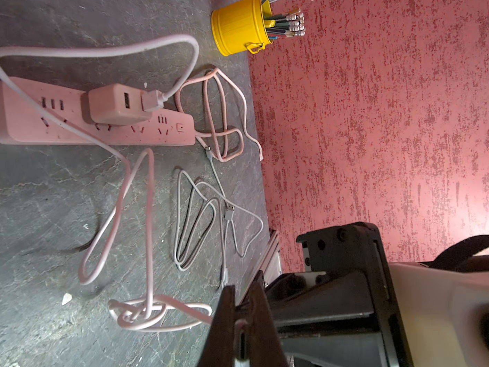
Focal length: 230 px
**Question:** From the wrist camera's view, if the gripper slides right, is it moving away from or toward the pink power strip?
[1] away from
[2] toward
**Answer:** [1]

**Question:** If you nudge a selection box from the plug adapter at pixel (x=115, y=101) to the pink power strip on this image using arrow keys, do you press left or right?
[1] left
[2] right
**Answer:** [1]

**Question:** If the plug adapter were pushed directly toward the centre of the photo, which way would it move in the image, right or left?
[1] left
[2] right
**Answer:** [2]

